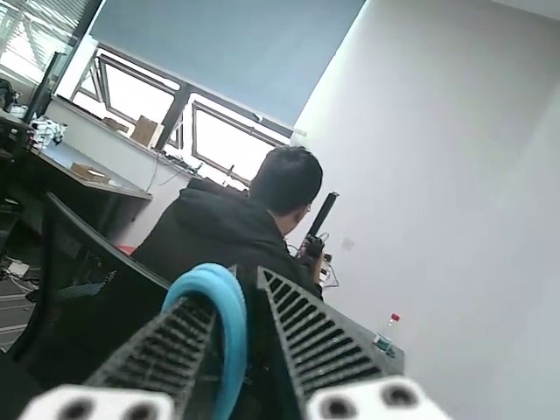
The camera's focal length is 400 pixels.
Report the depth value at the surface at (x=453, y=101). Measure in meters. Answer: Looks like 1.996 meters.
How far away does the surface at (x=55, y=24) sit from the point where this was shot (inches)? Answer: That's 110.0 inches.
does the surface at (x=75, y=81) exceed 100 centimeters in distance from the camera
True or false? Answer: true
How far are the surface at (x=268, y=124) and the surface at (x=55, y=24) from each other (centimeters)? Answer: Close to 177.5 centimeters.
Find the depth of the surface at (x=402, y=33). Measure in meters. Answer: Its depth is about 2.110 meters.
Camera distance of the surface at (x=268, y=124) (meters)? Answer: I'd estimate 2.296 meters.
